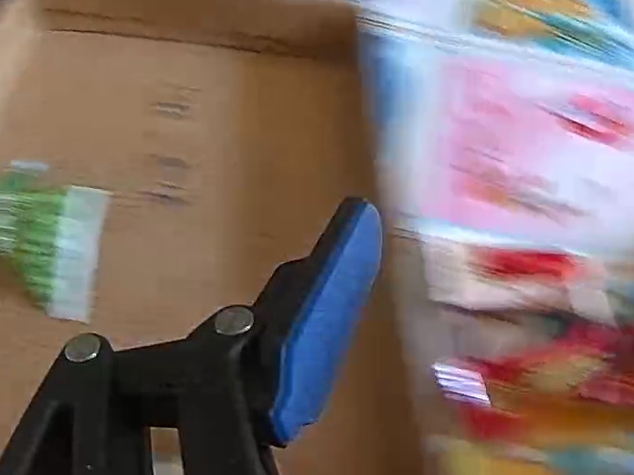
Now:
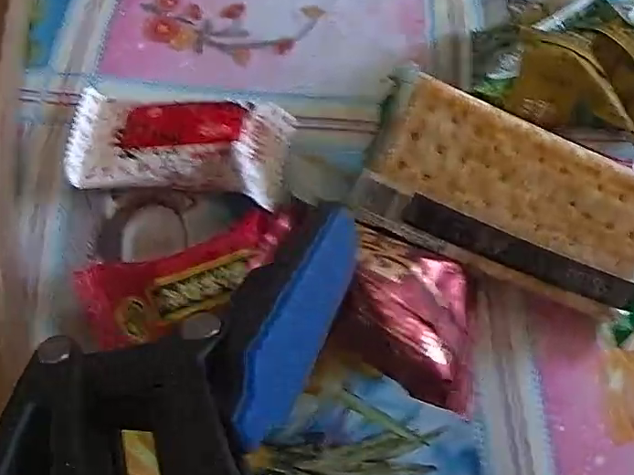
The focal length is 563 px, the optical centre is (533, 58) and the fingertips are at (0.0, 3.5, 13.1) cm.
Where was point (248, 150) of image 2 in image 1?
[572, 283]
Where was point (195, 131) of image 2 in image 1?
[535, 269]
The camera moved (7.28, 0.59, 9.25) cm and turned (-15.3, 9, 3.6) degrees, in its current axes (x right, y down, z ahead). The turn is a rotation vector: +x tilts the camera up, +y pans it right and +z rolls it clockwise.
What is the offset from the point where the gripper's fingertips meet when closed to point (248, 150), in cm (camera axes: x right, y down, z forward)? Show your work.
Match in image 1: (572, 283)
Lens distortion: too large to triangulate
Depth by eye ~ 14.5 cm
Right of the camera ~ -8.2 cm
Down from the camera ~ 2.6 cm
Offset = (right, down, depth) - fingertips = (-8.2, 2.6, 14.5) - (0.0, 3.5, 13.1) = (-8.2, -0.9, 1.4) cm
Would closing now pinch that exact spot? no
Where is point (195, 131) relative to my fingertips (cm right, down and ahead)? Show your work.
Match in image 1: (535, 269)
Lens distortion: too large to triangulate
Depth by eye ~ 14.0 cm
Right of the camera ~ -9.8 cm
Down from the camera ~ 2.1 cm
Offset = (right, down, depth) - fingertips = (-9.8, 2.1, 14.0) - (0.0, 3.5, 13.1) = (-9.8, -1.4, 0.9) cm
Would closing now pinch that exact spot? no
